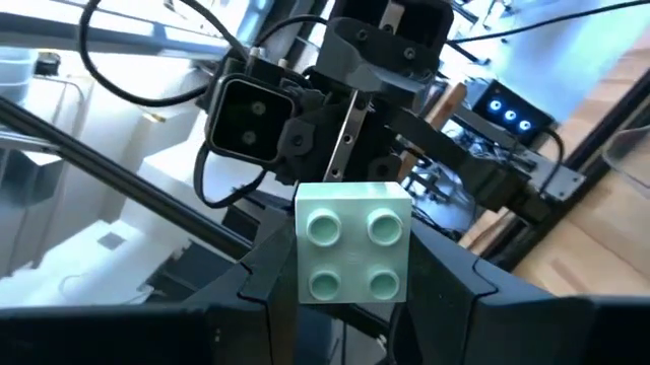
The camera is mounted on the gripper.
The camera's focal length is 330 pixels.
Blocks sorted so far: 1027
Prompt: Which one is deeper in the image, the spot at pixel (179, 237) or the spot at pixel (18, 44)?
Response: The spot at pixel (179, 237)

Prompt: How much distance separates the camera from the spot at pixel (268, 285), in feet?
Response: 0.2 ft

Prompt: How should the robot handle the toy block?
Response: Grip it firmly by its flat sides.

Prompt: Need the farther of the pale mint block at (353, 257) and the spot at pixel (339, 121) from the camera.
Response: The spot at pixel (339, 121)

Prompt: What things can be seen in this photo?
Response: A pale mint toy block between dark gripper fingers, with black robot parts, cables, metal bars and a small device with glowing blue lights behind it.

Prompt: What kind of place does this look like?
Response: An indoor robotics workspace or lab.

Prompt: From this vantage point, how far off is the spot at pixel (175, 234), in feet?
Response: 13.3 ft

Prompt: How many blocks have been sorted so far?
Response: 1027 blocks

